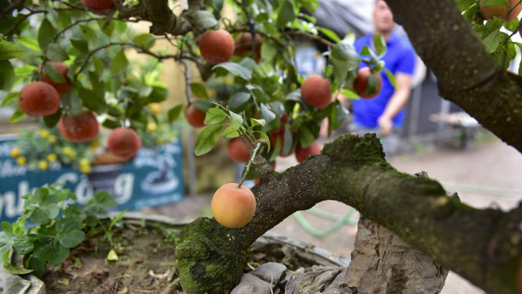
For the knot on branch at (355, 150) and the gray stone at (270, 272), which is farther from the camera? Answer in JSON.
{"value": "gray stone"}
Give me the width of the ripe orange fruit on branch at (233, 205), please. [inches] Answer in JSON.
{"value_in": 2.4}
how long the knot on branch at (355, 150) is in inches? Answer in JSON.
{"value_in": 3.2}
